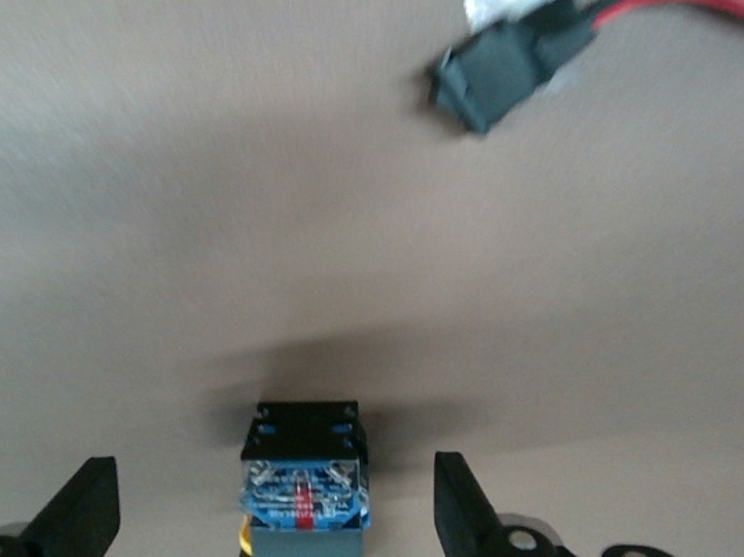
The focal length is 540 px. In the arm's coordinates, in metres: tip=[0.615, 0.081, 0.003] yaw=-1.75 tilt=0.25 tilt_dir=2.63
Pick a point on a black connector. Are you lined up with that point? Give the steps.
Black connector: at (502, 64)
Spot straight below the gripper: (279, 466)
Gap right in the picture ≈ 0.056 m
Gap up in the picture ≈ 0.115 m
Picture right, in the arm's axes = (cos(yaw), sin(yaw)) = (cos(-1.75), sin(-1.75)) = (-0.178, -0.984)
Picture up, in the arm's axes = (-sin(yaw), cos(yaw)) = (0.984, -0.178)
Move = gap right × picture right + gap up × picture up = 0.056 × (-0.178, -0.984) + 0.115 × (0.984, -0.178) = (0.103, -0.076) m
Goal = tip + move = (0.615, 0.081) + (0.103, -0.076) = (0.718, 0.005) m
Length of the move = √(0.103² + (-0.076)²) = 0.128 m
Lined up (within 0.02 m)? 0.128 ≥ 0.02, so no
